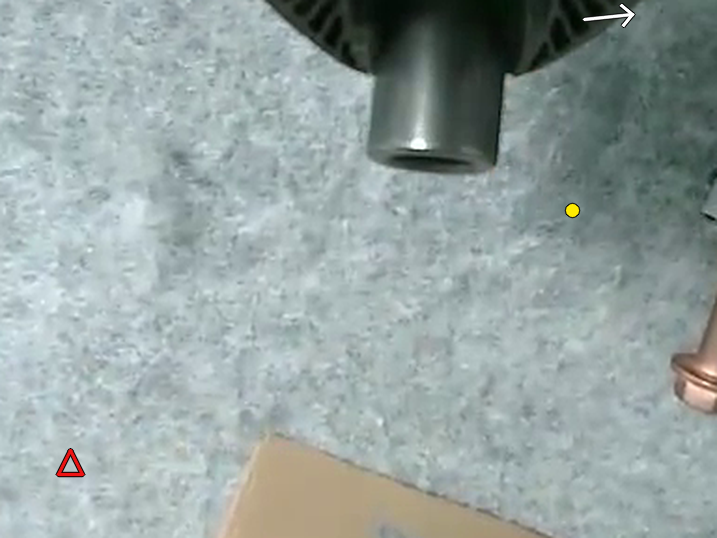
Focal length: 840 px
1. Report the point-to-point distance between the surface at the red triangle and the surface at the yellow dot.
I get 15.5 cm.
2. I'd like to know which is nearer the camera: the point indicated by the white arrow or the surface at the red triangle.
Should be the point indicated by the white arrow.
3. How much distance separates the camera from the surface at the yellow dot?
About 20.7 cm from the camera.
